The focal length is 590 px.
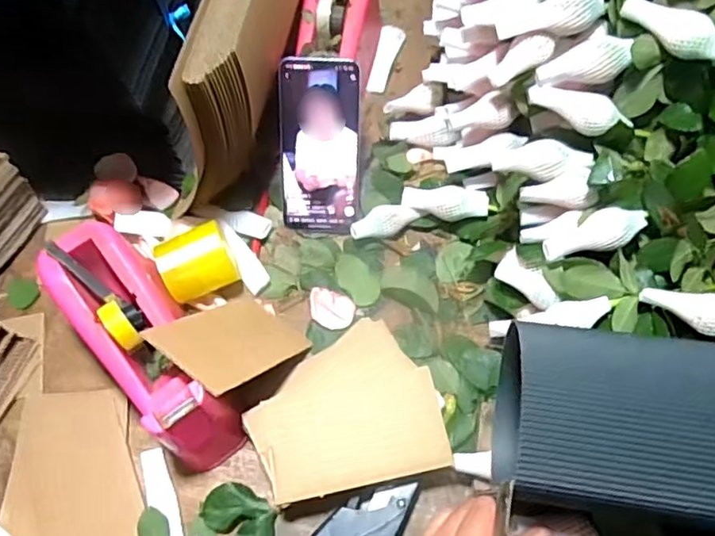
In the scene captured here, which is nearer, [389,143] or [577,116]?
[577,116]

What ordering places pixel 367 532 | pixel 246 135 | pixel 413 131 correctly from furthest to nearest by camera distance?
pixel 413 131 > pixel 246 135 > pixel 367 532

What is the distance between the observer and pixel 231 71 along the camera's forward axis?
446mm

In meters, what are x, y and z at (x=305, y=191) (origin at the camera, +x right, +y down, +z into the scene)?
(-0.051, -0.075, 0.581)

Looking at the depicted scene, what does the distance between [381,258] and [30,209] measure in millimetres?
350

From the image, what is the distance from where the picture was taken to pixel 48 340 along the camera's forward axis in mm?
559

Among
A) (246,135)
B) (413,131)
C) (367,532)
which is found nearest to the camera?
(367,532)

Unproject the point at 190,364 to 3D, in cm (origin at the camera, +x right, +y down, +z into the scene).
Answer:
(-12.2, 7.1, 43.6)

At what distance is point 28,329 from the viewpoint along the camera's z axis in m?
0.55

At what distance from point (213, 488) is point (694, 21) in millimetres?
526

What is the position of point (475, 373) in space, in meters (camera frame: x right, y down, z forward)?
(0.102, 0.091, 0.511)

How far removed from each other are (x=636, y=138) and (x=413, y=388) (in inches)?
11.04

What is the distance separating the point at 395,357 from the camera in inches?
20.01

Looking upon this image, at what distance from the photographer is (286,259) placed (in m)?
0.58

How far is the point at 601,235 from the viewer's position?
470 mm

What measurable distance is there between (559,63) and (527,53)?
29 millimetres

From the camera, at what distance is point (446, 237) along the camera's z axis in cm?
58.6

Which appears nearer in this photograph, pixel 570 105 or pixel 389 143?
pixel 570 105

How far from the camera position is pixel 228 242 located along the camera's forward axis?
58.1cm

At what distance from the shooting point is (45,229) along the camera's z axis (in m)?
0.61

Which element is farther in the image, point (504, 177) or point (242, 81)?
point (504, 177)

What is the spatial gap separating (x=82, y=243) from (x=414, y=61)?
1.388ft

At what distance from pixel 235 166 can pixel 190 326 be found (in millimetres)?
148
